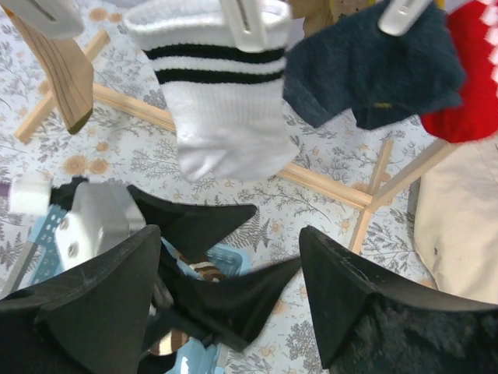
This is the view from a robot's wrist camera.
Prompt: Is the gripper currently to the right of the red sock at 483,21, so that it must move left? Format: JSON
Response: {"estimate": false}

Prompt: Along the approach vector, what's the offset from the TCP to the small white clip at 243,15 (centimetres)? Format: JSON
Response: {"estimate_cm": 6.0}

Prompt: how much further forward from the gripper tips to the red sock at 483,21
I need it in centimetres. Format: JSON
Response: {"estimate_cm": 10.1}

